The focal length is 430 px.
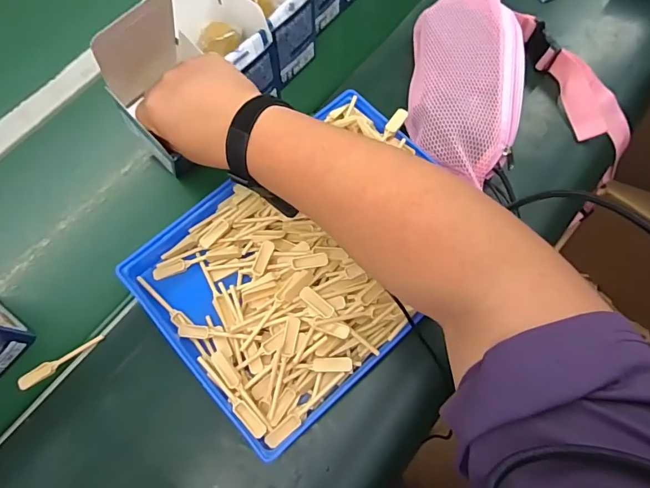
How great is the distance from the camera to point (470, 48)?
0.486m

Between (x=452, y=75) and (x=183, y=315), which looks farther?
(x=452, y=75)

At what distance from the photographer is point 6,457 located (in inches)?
15.58

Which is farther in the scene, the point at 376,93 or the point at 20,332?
the point at 376,93

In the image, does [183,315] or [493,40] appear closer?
[183,315]

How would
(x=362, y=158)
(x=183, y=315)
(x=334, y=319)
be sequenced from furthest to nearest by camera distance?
(x=183, y=315) > (x=334, y=319) > (x=362, y=158)

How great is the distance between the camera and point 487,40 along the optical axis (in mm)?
480

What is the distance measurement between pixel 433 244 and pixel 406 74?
35.6 centimetres

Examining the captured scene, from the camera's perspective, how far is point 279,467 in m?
0.390

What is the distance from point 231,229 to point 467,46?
337 millimetres

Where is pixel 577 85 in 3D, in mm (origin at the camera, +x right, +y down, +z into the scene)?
(299, -188, 507)

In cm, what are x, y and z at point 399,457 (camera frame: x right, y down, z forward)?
(7.0, 20.0, 40.1)

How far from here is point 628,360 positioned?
0.203 m

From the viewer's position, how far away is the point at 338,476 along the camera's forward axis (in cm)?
39.1

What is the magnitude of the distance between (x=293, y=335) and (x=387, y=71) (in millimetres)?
361

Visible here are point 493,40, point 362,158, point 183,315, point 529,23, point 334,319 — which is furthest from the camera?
point 529,23

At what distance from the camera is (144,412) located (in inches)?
15.55

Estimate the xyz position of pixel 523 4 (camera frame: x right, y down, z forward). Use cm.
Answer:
(27.3, -32.9, 58.8)

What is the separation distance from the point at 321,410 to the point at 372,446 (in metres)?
0.068

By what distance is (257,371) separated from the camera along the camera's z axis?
0.395 m

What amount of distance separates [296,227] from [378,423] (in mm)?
204

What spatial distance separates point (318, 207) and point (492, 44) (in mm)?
317

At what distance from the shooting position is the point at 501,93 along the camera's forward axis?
1.493 feet
